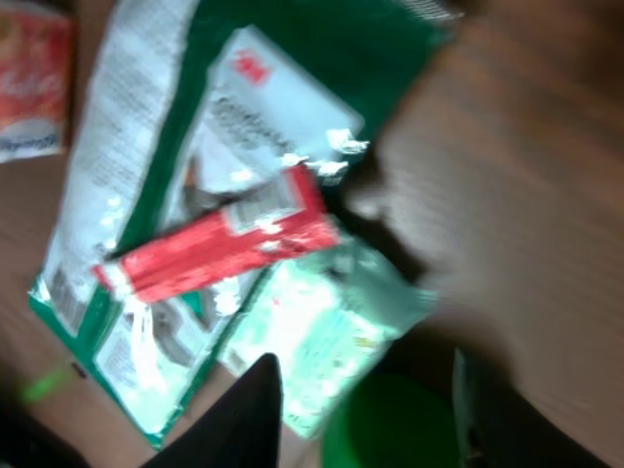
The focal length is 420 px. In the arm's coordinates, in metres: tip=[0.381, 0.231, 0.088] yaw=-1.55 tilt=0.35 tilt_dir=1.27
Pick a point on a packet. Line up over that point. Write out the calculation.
Packet: pixel (8, 37)
Going straight down, the gripper lands at: (433, 245)
Gap right in the image ≈ -0.185 m
Gap up in the image ≈ 0.086 m
Image right, in the arm's axes = (cos(yaw), sin(yaw)) = (cos(-1.55), sin(-1.55)) = (0.021, -1.000)
Image up, in the arm's axes = (-sin(yaw), cos(yaw)) = (1.000, 0.021)
Move = gap right × image right + gap up × image up = -0.185 × (0.021, -1.000) + 0.086 × (1.000, 0.021) = (0.082, 0.187) m
Goal = tip + move = (0.381, 0.231) + (0.082, 0.187) = (0.463, 0.418) m
Length of the move = √(0.082² + 0.187²) = 0.204 m
Lined up before the move (within 0.02 m)? 0.204 ≥ 0.02, so no
